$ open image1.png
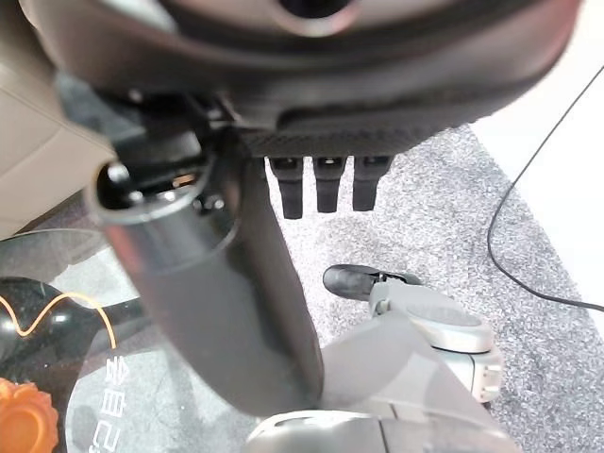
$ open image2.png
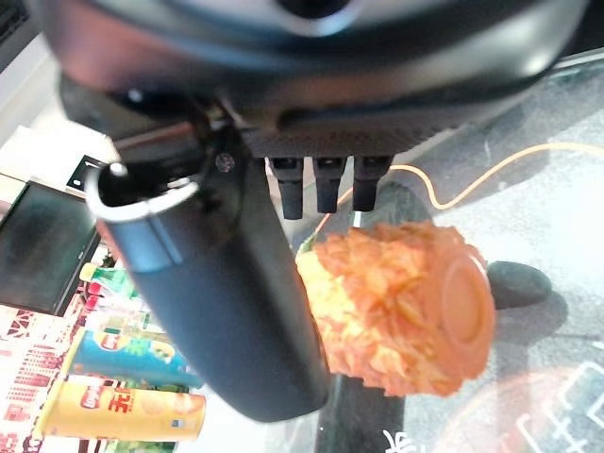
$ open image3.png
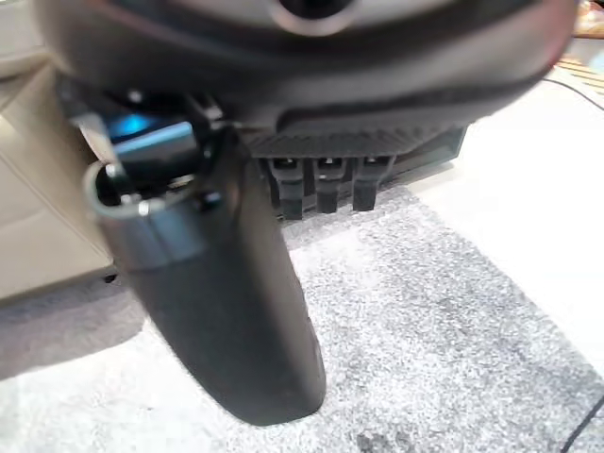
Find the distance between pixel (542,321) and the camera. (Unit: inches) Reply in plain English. It's 16.6 inches away.
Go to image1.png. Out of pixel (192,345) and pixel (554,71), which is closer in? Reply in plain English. Should be pixel (192,345).
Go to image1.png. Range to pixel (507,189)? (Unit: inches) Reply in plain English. Somewhere near 20.6 inches.
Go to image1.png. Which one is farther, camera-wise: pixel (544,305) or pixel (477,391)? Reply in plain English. Farther: pixel (544,305)
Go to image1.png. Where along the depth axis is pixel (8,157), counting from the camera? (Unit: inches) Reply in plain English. Around 19.8 inches.
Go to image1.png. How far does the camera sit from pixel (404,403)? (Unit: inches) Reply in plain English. Roughly 3.9 inches.
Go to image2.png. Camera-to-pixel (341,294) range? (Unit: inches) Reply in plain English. About 5.2 inches.
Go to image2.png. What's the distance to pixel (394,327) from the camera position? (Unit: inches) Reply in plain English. Estimated at 4.7 inches.
